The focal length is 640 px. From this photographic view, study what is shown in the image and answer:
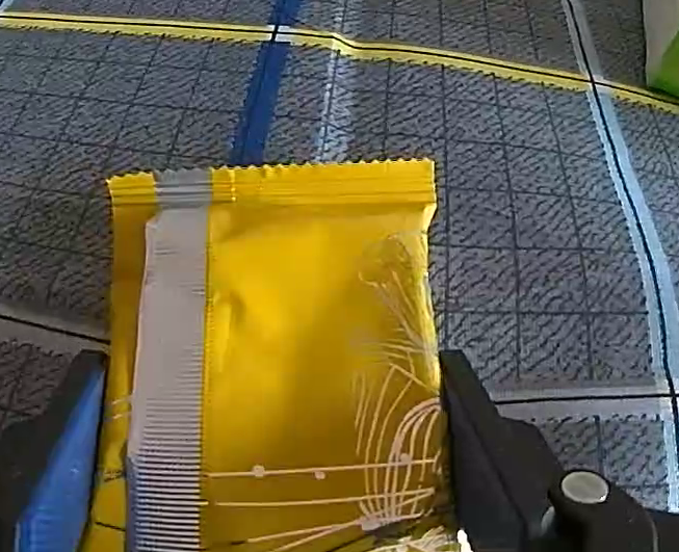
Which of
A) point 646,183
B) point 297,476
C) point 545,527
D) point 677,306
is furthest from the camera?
point 646,183

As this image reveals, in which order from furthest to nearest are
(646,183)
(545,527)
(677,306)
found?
1. (646,183)
2. (677,306)
3. (545,527)

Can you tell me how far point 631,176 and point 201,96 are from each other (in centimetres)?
12.4

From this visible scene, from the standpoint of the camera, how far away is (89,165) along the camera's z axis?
0.502 feet

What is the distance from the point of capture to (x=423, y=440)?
0.102 metres

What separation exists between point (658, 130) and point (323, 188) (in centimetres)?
11.9

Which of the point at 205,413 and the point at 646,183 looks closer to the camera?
the point at 205,413

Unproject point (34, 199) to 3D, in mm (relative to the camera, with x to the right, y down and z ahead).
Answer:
(-76, -18, 146)

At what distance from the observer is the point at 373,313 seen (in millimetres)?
115

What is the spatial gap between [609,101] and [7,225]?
0.178 metres

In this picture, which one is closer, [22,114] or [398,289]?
[398,289]

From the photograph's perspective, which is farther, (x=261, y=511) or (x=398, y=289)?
(x=398, y=289)

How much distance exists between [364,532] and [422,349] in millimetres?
33

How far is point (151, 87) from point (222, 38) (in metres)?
0.030

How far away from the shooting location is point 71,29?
183mm

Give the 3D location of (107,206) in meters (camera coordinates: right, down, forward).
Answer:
(-0.056, -0.016, 0.147)

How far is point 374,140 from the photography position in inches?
6.49

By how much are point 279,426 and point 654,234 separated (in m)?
0.112

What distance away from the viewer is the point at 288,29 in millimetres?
188

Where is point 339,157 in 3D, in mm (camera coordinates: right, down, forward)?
(0, -30, 160)

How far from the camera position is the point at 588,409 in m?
0.128

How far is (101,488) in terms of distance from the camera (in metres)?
0.093

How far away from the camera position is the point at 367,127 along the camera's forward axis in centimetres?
16.7
